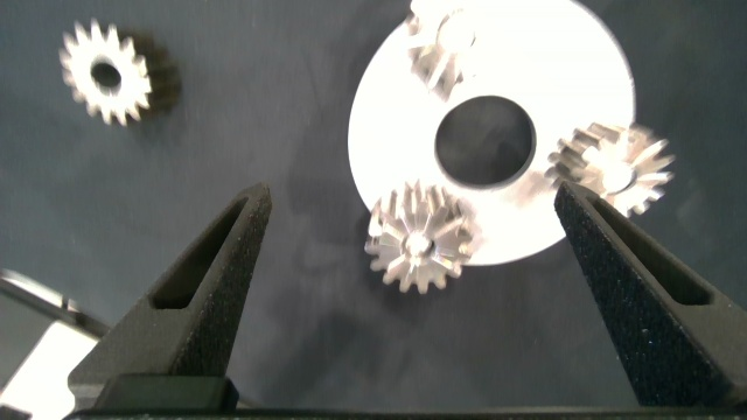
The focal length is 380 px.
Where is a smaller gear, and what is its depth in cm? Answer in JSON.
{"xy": [107, 71], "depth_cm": 19.2}
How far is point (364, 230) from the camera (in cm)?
22.2
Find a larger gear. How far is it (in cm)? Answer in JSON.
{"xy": [417, 238], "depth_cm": 17.7}
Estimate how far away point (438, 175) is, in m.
0.198
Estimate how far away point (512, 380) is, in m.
0.257
